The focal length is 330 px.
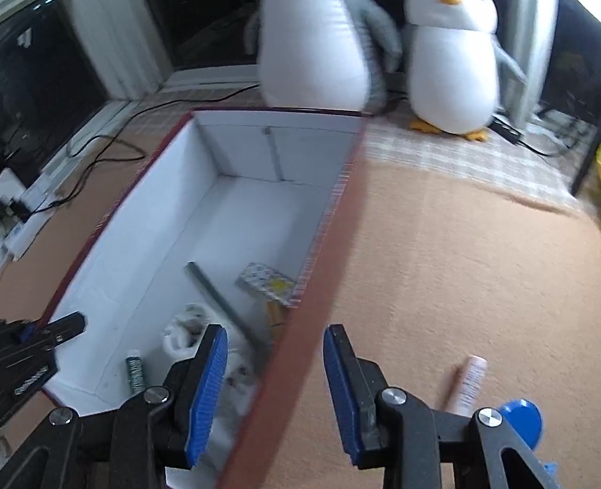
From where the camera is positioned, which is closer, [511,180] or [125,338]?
[125,338]

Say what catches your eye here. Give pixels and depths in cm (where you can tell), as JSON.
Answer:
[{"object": "blue lid", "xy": [522, 419]}, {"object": "pink tube", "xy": [466, 383], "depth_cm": 20.9}]

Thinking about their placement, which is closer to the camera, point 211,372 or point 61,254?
point 211,372

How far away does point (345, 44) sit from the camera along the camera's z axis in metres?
0.340

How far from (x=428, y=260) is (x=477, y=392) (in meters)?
0.131

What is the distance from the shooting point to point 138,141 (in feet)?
1.653

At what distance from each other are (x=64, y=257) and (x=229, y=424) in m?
0.331

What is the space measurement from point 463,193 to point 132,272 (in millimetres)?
361

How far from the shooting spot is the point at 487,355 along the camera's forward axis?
23.3 centimetres

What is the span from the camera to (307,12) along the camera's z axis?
0.313 meters

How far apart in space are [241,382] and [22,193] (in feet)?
1.575

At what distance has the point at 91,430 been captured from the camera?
5.9 centimetres

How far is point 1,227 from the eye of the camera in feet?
1.272

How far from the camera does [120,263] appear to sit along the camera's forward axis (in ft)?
0.899

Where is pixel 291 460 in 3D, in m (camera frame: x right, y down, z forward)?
(-0.004, 0.165, 0.211)

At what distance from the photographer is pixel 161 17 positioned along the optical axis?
50.9 cm

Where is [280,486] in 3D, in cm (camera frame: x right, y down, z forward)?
(-1.1, 18.3, 19.9)

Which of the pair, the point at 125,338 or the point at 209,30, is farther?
the point at 209,30
